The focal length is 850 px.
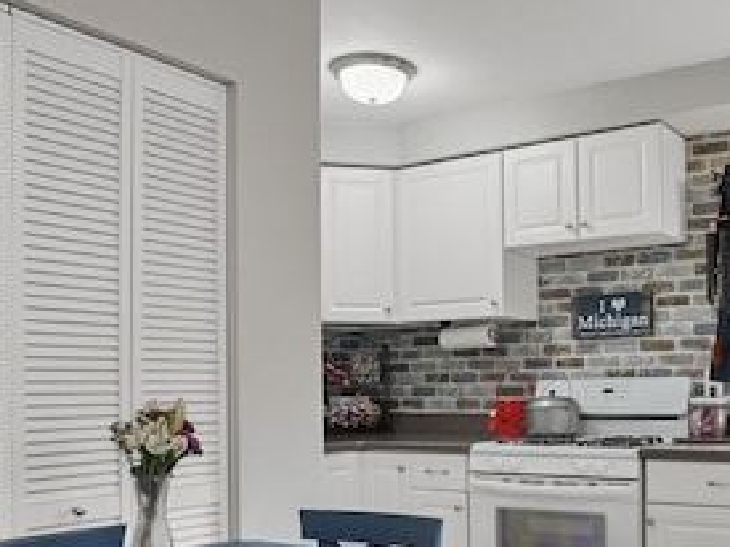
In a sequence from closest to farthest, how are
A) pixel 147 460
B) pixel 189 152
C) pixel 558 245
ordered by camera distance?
1. pixel 147 460
2. pixel 189 152
3. pixel 558 245

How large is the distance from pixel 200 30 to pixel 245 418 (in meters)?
1.16

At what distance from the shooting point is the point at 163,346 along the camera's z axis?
2.62 metres

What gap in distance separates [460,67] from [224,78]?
1.22 meters

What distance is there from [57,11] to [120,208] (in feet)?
1.63

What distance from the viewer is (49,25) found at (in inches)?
97.9

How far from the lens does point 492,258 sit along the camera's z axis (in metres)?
4.04

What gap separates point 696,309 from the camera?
3700mm

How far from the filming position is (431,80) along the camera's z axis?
3881 millimetres

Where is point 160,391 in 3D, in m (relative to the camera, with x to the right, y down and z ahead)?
(-0.57, 0.35, 2.60)

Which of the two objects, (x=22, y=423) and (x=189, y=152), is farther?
(x=189, y=152)

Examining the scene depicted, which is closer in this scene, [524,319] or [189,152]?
[189,152]

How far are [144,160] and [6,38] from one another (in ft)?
1.42

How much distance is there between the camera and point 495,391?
171 inches

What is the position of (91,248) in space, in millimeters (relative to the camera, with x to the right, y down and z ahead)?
(-704, -50, 2513)

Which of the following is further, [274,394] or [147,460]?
[274,394]

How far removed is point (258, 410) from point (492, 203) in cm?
173

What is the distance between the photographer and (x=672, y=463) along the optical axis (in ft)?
9.94

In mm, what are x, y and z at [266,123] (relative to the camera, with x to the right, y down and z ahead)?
(-290, -466, 2958)

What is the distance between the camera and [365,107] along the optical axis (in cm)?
426

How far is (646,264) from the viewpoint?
3893mm

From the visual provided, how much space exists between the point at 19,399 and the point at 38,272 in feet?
1.07

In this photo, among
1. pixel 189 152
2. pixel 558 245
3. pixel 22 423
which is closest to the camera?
pixel 22 423
